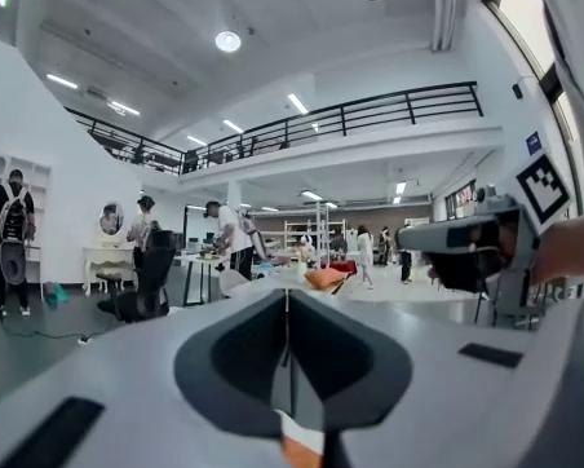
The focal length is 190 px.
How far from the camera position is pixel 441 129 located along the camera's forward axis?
2306mm

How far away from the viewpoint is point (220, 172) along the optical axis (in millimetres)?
4504

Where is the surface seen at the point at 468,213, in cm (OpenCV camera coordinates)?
(356.0, -24.4, 316.6)

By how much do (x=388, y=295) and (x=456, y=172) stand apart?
3699 millimetres

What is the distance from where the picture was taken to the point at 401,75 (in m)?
2.835

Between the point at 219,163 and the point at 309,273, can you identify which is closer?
the point at 309,273

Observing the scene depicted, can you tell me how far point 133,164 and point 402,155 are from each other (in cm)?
617.5

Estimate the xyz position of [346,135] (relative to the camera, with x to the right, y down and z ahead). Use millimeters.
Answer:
(1089, -1891, 3376)

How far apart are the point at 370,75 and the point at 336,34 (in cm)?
147.2

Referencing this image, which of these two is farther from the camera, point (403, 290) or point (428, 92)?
point (403, 290)

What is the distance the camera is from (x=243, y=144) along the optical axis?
491.1 cm

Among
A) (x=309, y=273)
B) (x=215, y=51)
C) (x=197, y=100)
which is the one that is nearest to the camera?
(x=309, y=273)

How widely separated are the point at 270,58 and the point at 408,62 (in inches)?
136.19

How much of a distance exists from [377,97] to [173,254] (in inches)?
161.10

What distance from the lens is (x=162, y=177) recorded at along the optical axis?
4.893 meters

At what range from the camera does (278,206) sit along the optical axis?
624.9 cm

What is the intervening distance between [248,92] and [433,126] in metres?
4.492

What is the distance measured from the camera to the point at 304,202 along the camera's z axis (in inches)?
237.69

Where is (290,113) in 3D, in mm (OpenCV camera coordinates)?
(-61, -4356, 6161)

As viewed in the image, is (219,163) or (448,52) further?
(219,163)

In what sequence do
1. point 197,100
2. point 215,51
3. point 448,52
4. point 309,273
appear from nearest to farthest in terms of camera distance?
point 309,273 < point 448,52 < point 215,51 < point 197,100

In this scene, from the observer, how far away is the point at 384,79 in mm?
3002

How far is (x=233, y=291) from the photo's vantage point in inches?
53.62
